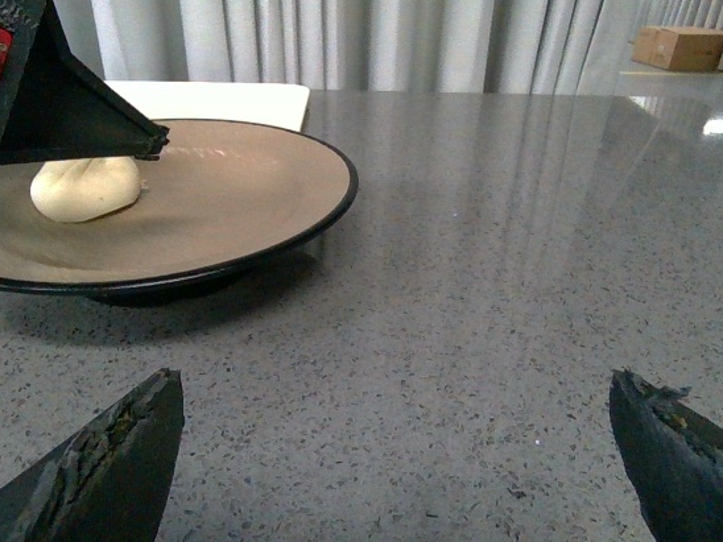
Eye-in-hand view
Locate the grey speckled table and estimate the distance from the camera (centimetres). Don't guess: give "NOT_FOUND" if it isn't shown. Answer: (x=512, y=274), 30 cm
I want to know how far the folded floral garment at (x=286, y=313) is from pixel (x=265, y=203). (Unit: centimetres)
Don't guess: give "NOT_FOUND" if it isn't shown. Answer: NOT_FOUND
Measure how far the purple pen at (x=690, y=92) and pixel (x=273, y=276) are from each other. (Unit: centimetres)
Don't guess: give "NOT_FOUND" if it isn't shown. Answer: NOT_FOUND
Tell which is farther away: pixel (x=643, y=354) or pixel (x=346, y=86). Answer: pixel (x=346, y=86)
